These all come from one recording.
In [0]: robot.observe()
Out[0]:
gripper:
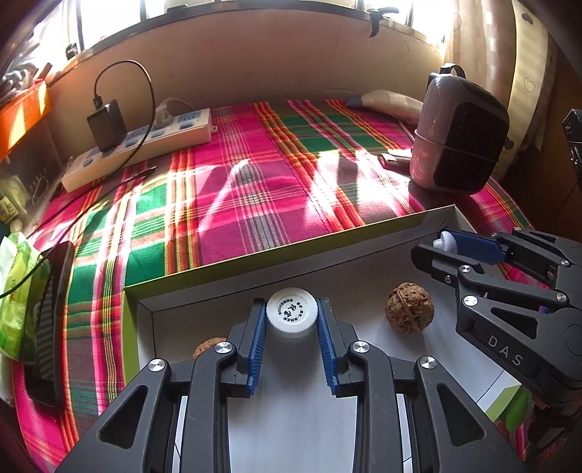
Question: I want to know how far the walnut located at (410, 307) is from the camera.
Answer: about 10.7cm

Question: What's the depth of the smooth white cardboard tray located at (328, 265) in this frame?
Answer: about 14.5cm

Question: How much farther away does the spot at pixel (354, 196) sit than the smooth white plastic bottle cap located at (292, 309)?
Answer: about 8.4cm

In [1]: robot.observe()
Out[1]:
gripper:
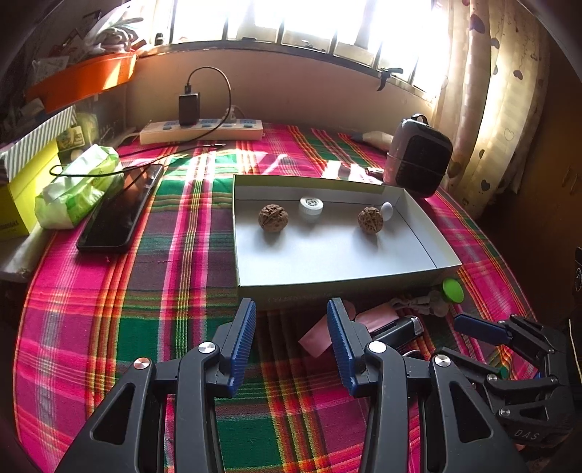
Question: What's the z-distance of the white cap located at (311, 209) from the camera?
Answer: about 23.9cm

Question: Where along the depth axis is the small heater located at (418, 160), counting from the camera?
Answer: about 30.7cm

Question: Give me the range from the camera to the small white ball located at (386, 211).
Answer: about 26.9cm

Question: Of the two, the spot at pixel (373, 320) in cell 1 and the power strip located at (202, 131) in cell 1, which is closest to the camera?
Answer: the spot at pixel (373, 320) in cell 1

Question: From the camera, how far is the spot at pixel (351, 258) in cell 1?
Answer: about 22.5cm

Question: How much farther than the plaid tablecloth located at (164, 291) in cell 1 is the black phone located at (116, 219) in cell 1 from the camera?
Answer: about 3.0cm

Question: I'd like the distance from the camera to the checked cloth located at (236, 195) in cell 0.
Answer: about 19.0cm

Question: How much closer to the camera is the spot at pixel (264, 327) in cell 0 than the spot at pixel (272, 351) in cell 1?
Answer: 3.9cm

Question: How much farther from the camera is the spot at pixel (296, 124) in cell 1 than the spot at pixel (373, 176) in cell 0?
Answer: 32.8cm

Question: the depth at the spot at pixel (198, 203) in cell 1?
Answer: about 24.2cm

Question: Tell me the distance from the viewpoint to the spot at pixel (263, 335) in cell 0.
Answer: about 10.8cm

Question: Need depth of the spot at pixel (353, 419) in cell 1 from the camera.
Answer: about 12.0cm

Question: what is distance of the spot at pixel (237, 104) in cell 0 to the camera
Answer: about 36.0cm

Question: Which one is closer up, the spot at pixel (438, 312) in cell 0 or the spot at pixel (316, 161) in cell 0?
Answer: the spot at pixel (438, 312) in cell 0

